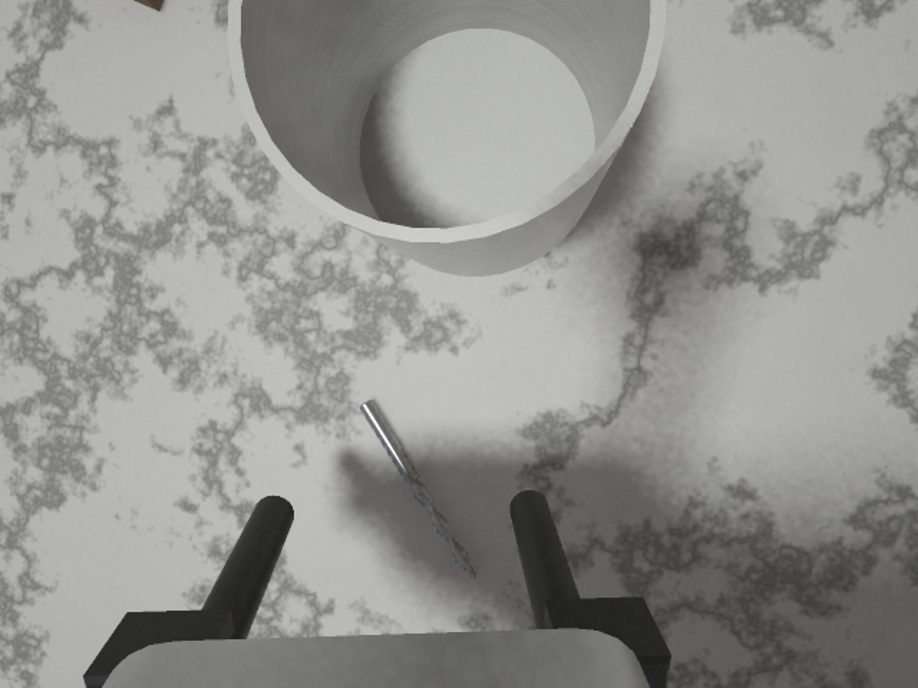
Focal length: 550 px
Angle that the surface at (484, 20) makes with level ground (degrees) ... 89°
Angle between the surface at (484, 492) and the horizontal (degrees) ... 0°
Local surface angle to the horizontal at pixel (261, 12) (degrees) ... 90°
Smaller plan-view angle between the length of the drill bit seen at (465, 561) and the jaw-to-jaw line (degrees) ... 58°
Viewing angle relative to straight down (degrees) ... 7°
